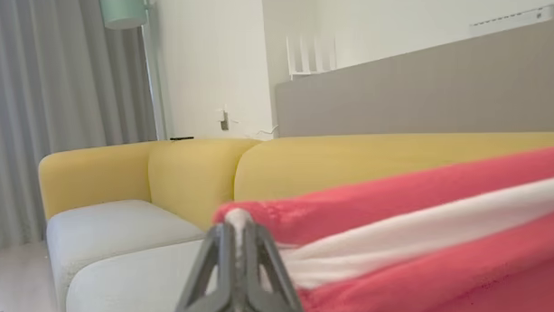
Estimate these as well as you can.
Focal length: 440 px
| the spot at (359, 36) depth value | 1.80 metres |
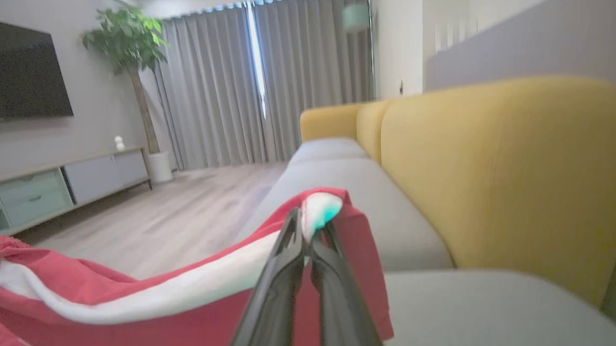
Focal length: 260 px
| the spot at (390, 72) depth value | 2.53 metres |
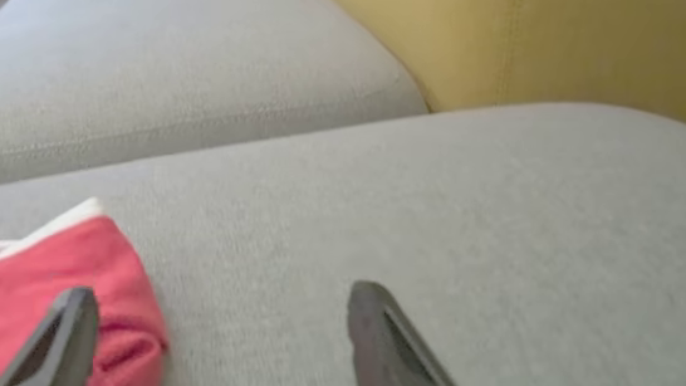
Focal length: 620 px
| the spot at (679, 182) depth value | 0.36 metres |
